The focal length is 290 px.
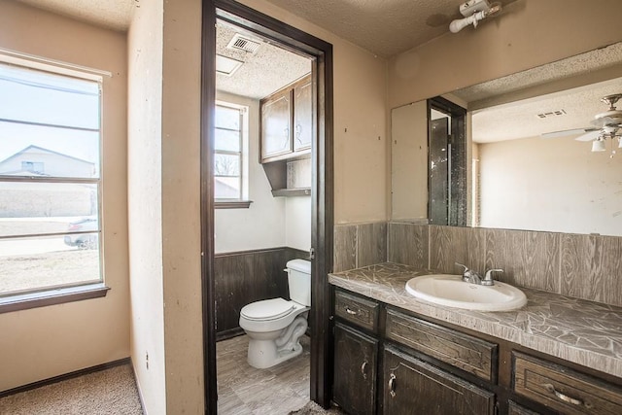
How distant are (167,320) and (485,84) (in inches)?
80.0

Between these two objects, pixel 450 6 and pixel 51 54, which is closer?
pixel 450 6

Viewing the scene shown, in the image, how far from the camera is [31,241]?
6.48 feet

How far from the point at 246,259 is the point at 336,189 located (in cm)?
148

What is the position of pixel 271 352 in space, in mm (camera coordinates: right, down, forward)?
(-318, 1170, 2357)

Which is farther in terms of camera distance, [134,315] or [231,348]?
[231,348]

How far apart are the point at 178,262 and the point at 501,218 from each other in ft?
5.54

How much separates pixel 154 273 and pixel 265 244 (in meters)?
1.70

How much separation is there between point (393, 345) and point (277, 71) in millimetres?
2121

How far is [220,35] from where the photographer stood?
1.85 meters

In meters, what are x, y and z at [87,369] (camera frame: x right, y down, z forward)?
(-1.61, 1.17, 2.11)

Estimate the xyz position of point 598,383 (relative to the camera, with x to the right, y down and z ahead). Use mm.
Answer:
(869, 532, 882)

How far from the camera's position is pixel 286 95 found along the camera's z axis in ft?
8.64

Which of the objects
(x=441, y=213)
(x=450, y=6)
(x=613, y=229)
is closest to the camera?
(x=613, y=229)

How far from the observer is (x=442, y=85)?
1826 mm

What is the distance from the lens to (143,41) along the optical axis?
1614 mm

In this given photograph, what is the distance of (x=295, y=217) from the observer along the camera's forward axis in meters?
3.03

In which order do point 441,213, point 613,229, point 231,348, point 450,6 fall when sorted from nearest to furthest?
point 613,229 < point 450,6 < point 441,213 < point 231,348

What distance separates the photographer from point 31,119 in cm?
197

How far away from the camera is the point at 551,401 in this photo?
962mm

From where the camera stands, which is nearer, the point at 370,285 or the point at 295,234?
the point at 370,285

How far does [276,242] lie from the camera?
3125 mm

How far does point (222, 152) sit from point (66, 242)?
1460 millimetres
